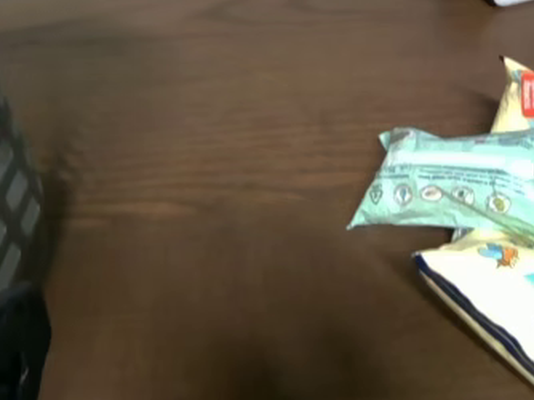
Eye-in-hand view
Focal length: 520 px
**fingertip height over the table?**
roughly 18.6 cm

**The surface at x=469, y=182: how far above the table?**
roughly 4.8 cm

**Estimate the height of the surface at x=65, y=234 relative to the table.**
roughly 0.0 cm

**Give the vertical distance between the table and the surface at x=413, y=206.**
roughly 2.8 cm

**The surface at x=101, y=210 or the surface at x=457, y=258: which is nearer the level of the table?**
the surface at x=101, y=210

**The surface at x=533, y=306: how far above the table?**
roughly 5.3 cm

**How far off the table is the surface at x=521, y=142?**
roughly 5.6 cm

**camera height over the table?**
roughly 27.6 cm

